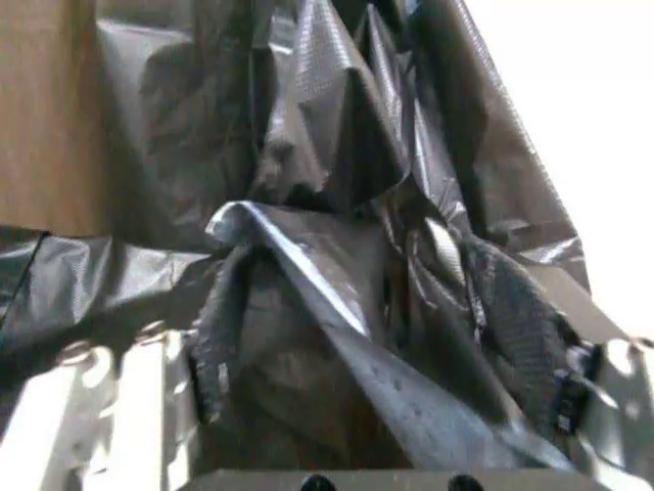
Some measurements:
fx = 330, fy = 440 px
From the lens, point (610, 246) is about 20.7 centimeters away.
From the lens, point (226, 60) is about 21.2 centimeters away.
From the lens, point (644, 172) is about 19.4 centimeters away.
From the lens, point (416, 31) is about 18.3 centimeters away.
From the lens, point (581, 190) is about 20.5 centimeters away.
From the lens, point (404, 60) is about 18.7 centimeters away.
